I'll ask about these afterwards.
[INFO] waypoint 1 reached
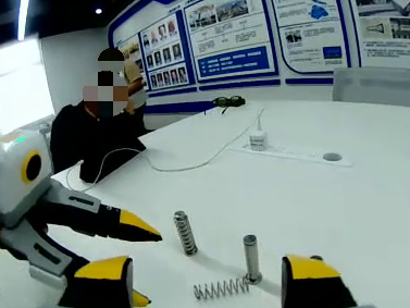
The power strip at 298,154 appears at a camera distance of 45.5 centimeters.
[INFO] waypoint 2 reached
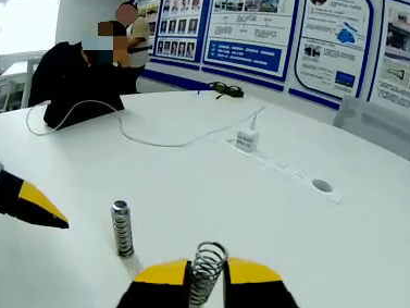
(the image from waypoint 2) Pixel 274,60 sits 212.0 centimeters from the camera.
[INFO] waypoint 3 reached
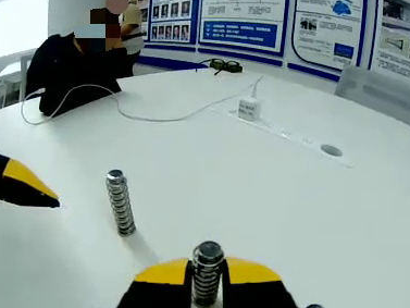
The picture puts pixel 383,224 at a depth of 18.9 centimeters.
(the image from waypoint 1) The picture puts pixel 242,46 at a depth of 230.7 centimeters.
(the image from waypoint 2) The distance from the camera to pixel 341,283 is 17.5 centimeters.
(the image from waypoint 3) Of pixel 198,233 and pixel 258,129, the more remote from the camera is pixel 258,129.
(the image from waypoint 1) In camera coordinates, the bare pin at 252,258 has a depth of 18.5 centimeters.
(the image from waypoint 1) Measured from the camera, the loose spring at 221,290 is 19.6 centimeters away.
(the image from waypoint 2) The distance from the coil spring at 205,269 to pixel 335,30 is 220.5 centimeters.
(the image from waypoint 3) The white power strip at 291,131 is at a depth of 40.1 centimeters.
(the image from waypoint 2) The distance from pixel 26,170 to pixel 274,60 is 231.2 centimeters.
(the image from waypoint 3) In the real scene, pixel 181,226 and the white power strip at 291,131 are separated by 29.7 centimeters, point to point.
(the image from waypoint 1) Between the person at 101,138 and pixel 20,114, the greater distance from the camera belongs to pixel 20,114.
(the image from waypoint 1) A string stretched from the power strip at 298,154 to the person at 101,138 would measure 48.8 centimeters.
